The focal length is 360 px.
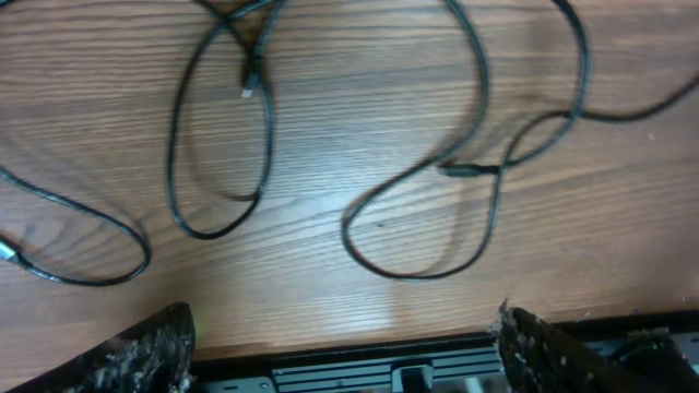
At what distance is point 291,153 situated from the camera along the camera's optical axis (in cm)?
25.6

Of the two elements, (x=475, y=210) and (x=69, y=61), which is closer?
(x=69, y=61)

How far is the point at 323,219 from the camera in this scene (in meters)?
0.29

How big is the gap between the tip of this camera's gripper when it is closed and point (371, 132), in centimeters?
17.5

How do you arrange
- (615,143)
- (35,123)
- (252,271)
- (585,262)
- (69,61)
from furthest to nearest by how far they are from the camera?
1. (585,262)
2. (252,271)
3. (615,143)
4. (35,123)
5. (69,61)

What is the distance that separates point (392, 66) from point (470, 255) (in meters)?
0.19

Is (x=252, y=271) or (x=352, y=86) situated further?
(x=252, y=271)

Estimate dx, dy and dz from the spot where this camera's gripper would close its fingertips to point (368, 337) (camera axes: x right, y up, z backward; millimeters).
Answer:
(21, -120, -292)

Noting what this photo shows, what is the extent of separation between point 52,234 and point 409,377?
0.36 metres

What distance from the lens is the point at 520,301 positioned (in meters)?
0.37

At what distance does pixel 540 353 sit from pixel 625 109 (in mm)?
254

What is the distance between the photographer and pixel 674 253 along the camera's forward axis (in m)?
0.34

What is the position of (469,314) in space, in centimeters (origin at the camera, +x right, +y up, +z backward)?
(12.6, -12.5, -37.5)

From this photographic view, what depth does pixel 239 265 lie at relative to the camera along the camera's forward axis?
1.032 feet

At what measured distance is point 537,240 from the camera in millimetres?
319

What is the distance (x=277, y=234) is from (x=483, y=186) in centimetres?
17.2

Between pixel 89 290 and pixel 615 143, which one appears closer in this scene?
pixel 615 143

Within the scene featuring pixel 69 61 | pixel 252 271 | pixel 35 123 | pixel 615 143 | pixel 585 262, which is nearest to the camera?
pixel 69 61

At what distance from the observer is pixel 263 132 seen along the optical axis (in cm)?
24.5

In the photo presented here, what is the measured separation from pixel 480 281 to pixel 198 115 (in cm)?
28.7

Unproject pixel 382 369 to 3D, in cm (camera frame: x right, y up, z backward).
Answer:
(3.6, -19.1, -39.2)

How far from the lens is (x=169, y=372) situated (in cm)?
8.4

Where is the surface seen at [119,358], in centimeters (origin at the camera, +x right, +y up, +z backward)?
(-4.3, -3.0, -6.5)

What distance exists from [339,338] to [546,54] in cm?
32.4

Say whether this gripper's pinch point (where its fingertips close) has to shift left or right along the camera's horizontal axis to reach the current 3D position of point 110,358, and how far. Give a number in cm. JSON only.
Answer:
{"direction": "left", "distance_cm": 4.2}

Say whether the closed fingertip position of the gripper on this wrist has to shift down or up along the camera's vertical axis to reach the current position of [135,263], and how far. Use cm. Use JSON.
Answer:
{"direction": "down", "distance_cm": 2.4}

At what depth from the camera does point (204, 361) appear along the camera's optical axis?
39.3 cm
